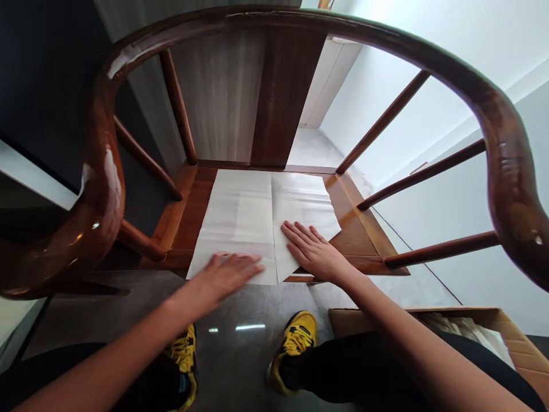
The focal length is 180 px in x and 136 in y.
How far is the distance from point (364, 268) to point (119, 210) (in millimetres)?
483

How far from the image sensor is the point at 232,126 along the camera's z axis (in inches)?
22.40

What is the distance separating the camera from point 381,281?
100.8 cm

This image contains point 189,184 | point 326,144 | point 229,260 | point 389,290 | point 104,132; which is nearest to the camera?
point 104,132

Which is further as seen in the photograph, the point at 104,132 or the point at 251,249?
the point at 251,249

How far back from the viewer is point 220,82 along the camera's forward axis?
45.1 centimetres

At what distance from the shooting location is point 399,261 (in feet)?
1.390

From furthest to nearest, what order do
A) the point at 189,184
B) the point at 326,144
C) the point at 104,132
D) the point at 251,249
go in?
1. the point at 326,144
2. the point at 189,184
3. the point at 251,249
4. the point at 104,132

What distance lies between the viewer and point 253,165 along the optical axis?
1.995 feet

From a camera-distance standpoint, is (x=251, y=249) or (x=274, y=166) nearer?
(x=251, y=249)

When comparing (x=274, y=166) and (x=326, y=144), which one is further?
(x=326, y=144)

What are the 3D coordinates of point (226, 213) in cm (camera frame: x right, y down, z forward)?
(-12.2, 2.5, 45.0)

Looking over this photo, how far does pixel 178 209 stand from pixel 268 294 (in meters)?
0.632

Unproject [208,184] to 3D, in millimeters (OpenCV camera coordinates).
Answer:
(-195, -86, 514)

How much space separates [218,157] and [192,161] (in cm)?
14.2

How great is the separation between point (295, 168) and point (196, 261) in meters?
0.627

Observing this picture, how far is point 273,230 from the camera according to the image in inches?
17.48

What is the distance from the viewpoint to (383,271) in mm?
448

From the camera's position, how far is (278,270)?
0.376 meters

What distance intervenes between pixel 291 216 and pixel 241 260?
21.2 centimetres

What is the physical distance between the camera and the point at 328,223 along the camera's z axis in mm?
501

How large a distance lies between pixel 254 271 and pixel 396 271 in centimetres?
32.9

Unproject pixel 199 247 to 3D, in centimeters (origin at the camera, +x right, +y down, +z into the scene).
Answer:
(-16.1, 12.0, 36.8)
